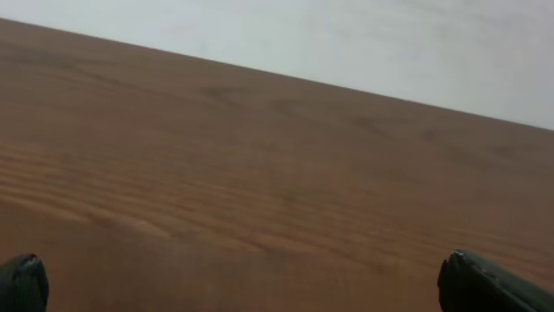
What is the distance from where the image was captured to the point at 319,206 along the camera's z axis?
1.279 ft

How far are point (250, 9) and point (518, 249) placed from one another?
1.357 ft

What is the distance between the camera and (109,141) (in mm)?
391

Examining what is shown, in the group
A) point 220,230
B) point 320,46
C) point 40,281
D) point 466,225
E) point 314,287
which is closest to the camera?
point 40,281

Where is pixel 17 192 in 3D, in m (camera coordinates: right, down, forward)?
(-0.204, 0.029, 0.312)

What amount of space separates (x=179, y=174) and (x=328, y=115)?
23.3 centimetres

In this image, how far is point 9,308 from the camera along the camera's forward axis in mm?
79

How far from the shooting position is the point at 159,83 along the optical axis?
19.84 inches

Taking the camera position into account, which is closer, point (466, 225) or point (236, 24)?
point (466, 225)

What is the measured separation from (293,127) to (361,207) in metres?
0.138

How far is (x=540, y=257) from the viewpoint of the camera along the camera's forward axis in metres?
0.411

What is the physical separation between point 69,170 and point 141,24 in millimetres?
290

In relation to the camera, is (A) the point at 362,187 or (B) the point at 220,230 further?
(A) the point at 362,187

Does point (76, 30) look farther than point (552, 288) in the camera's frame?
Yes

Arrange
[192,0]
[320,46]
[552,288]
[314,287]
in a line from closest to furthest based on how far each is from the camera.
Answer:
1. [314,287]
2. [552,288]
3. [192,0]
4. [320,46]

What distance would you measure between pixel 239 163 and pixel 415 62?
335 mm

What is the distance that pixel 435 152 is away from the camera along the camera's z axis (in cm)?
52.7

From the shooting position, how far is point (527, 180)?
20.71 inches

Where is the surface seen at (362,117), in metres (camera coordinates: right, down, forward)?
(0.113, -0.053, 0.562)

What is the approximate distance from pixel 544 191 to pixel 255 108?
35.6 cm

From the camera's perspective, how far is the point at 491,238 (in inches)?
16.36

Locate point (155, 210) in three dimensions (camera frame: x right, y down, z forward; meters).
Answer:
(-0.100, 0.044, 0.336)

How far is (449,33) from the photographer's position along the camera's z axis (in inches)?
23.01
